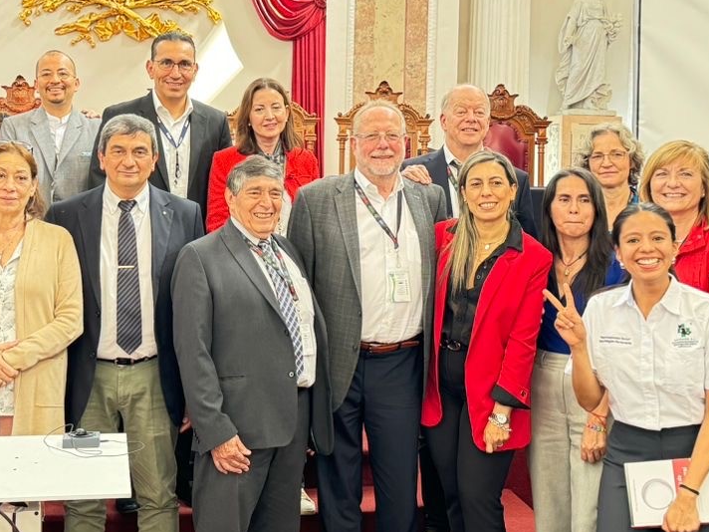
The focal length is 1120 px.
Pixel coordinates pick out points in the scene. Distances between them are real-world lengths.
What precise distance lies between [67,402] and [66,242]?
53cm

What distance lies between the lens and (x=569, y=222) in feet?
11.4

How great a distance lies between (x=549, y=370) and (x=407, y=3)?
698 centimetres

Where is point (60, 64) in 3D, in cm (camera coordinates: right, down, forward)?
(-112, -77, 411)

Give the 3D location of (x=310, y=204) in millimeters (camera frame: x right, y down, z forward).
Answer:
(-146, -199, 3605)

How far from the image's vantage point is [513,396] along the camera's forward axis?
11.2 ft

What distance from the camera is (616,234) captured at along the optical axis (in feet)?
10.4

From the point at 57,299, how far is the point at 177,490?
0.98 meters

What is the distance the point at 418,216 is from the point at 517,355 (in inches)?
21.7

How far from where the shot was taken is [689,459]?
10.3ft

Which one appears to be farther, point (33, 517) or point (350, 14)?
point (350, 14)

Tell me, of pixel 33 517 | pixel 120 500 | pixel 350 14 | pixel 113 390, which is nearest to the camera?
pixel 33 517

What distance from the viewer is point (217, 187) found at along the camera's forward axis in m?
3.98

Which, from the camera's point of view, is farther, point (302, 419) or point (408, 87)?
point (408, 87)

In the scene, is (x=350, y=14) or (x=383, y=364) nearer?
(x=383, y=364)

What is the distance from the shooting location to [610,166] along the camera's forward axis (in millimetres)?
3914

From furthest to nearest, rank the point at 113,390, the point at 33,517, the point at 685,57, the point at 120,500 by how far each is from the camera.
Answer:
the point at 685,57
the point at 120,500
the point at 113,390
the point at 33,517

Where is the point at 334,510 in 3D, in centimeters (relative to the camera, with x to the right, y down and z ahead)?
(-7, 79, 370)

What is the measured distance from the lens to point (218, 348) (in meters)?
3.30

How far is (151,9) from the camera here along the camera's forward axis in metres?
9.60

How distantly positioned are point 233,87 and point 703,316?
7.28 meters

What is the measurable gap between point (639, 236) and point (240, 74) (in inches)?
284

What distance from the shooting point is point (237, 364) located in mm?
3295
